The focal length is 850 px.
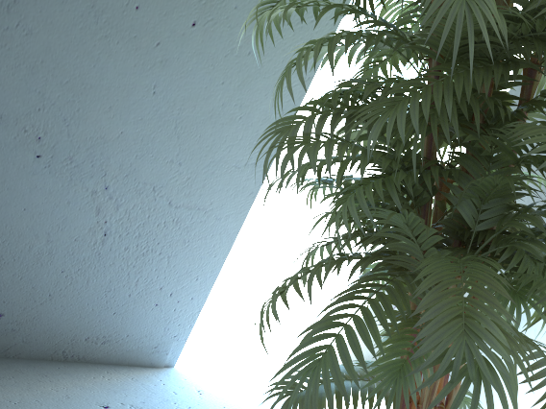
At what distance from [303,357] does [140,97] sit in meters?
1.29

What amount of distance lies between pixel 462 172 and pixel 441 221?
0.10 m

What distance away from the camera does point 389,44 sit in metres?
1.57

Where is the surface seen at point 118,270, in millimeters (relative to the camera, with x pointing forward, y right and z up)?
(2994, -529, -225)

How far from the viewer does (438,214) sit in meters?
1.68

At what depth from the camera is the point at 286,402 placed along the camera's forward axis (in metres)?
1.58

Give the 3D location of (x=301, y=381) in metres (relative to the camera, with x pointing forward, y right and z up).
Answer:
(1.39, 0.05, -0.28)

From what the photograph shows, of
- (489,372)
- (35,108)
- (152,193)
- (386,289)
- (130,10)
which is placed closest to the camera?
(489,372)

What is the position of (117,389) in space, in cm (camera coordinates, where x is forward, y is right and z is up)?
(306, -54, -64)

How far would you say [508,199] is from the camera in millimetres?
1516

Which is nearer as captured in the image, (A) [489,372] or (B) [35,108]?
(A) [489,372]

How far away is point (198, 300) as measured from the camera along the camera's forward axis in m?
3.19

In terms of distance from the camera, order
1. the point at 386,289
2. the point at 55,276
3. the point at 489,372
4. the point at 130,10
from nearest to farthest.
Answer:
the point at 489,372 → the point at 386,289 → the point at 130,10 → the point at 55,276

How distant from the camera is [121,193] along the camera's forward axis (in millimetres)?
2747

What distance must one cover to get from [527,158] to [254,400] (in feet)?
6.35

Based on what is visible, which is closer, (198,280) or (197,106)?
(197,106)

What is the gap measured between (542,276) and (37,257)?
1914 millimetres

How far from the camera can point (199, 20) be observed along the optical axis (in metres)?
2.35

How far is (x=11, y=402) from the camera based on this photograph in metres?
2.76

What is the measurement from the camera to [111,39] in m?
2.35

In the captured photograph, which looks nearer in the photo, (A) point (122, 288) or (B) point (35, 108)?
(B) point (35, 108)

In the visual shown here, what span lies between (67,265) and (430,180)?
1753 mm

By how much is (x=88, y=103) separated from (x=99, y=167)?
250 millimetres
